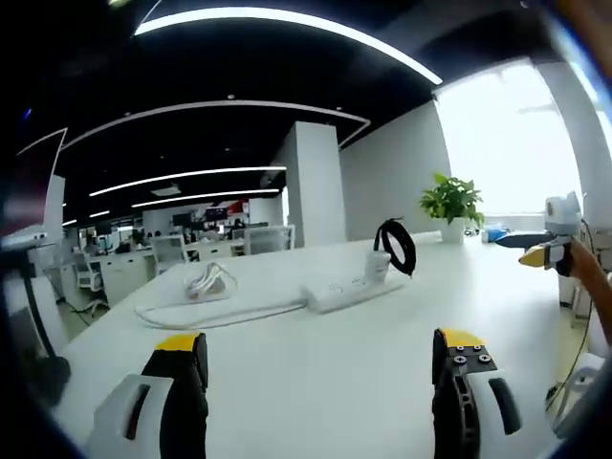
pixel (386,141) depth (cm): 273.5
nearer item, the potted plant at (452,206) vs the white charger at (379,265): white charger
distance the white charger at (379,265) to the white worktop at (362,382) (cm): 22.7
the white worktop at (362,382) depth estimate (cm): 14.0
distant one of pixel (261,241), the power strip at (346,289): pixel (261,241)
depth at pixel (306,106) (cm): 249.8
